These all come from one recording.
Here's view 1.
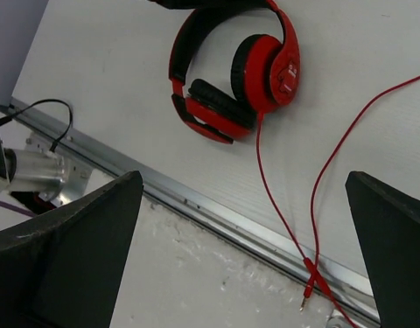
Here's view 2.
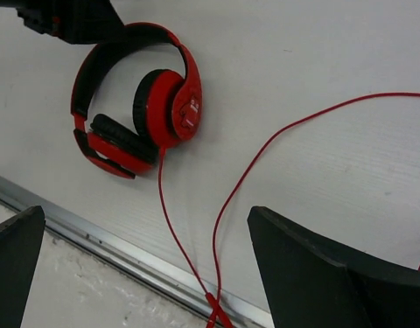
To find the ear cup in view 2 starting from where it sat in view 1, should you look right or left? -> Left
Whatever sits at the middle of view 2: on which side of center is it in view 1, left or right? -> Right
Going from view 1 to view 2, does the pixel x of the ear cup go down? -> Yes
